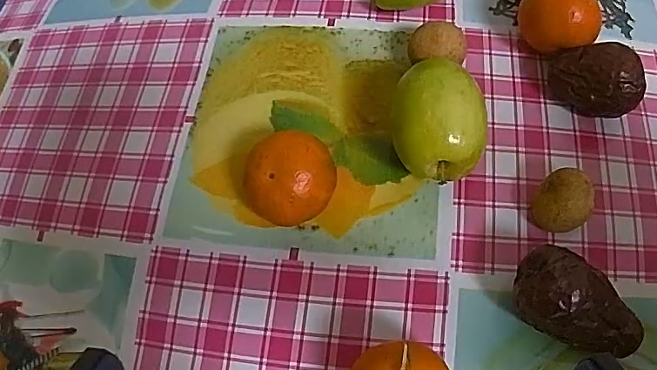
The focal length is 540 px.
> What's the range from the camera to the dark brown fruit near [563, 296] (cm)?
16.5cm, roughly.
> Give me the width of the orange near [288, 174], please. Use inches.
Around 1.4in, I'd say.
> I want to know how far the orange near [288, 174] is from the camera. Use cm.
Roughly 19.2cm from the viewpoint.
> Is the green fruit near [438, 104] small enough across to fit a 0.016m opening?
no
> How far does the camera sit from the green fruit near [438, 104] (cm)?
That's 19.0cm.
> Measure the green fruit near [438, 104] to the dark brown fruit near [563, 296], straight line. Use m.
Looks like 0.081m.
